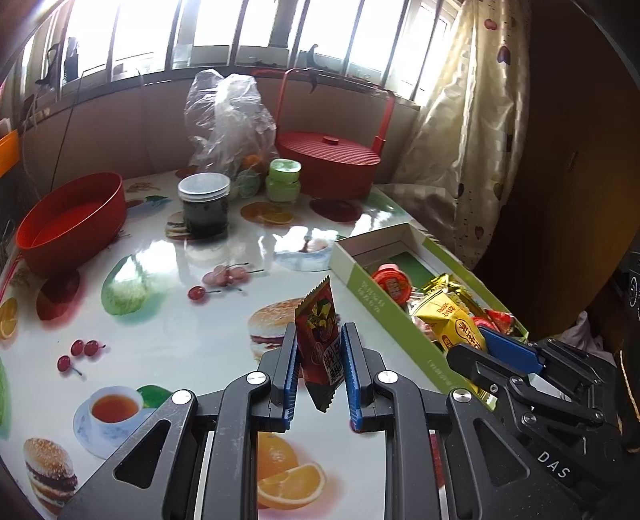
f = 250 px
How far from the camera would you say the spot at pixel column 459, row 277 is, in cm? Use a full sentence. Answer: The spot at pixel column 459, row 277 appears at a camera distance of 30.0 cm.
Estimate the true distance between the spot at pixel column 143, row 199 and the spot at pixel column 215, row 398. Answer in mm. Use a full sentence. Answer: The estimated distance from the spot at pixel column 215, row 398 to the spot at pixel column 143, row 199 is 409 mm.
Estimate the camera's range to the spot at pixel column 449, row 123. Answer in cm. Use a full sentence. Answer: From the viewpoint of this photo, the spot at pixel column 449, row 123 is 59.0 cm away.
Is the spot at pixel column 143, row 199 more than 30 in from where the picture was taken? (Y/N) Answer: N
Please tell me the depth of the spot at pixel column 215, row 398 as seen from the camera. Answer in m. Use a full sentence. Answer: The spot at pixel column 215, row 398 sits 0.070 m from the camera.
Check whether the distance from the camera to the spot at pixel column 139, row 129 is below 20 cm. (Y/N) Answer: N
